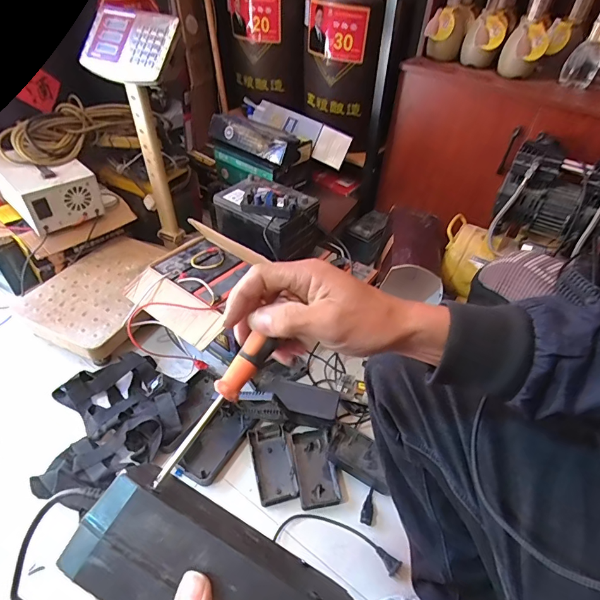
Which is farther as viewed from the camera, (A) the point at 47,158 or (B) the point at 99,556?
(A) the point at 47,158

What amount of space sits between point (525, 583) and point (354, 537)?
0.482 meters

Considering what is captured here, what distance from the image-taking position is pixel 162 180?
1165 millimetres

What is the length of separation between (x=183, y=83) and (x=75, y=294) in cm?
77.9

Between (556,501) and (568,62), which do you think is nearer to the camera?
(556,501)

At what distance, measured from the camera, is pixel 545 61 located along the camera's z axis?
1002mm

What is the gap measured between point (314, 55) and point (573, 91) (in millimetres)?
686

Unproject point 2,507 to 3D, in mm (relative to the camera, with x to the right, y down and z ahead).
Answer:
(-590, 414, 812)

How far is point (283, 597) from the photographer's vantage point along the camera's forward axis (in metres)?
0.264

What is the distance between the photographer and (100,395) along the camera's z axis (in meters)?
0.964

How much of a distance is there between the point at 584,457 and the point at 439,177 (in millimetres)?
1078

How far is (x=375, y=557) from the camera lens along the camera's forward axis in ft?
2.456

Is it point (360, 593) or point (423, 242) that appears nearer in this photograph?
point (360, 593)

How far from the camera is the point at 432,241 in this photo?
43.41 inches

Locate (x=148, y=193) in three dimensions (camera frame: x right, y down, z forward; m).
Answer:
(-0.471, -0.330, 1.275)

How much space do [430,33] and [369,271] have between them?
25.34 inches

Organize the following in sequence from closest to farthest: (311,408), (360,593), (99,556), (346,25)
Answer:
1. (99,556)
2. (360,593)
3. (311,408)
4. (346,25)

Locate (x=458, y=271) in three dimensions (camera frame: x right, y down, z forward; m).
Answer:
(0.442, -0.077, 1.099)

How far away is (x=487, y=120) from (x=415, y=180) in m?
0.350

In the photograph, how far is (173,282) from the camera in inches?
39.24

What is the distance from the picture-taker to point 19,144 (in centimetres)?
109.6

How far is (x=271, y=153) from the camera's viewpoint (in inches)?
47.46

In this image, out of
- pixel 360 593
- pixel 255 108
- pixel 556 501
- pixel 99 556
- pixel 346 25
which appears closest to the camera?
pixel 99 556
